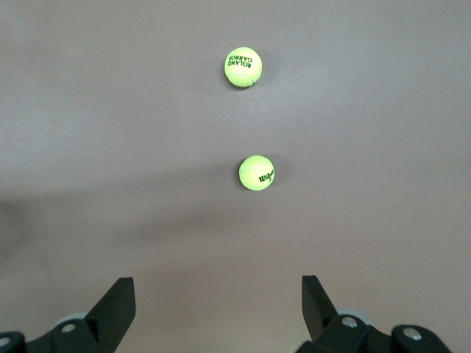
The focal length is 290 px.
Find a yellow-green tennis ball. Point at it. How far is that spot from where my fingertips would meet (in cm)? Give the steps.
Where the fingertips would meet: pixel (218, 281), depth ≈ 16.4 cm
Yellow-green tennis ball: pixel (243, 65), depth ≈ 48.9 cm
Forward = object depth − fingertip depth = 48.9 − 16.4 = 32.5 cm
Right of the fingertips ≈ 2.1 cm
Down from the fingertips ≈ -25.2 cm
Straight-line distance = √(forward² + right² + down²) = √(32.5² + 2.1² + (-25.2)²) = 41.2 cm
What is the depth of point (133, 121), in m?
0.572
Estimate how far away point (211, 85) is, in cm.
55.6
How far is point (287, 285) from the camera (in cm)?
63.5
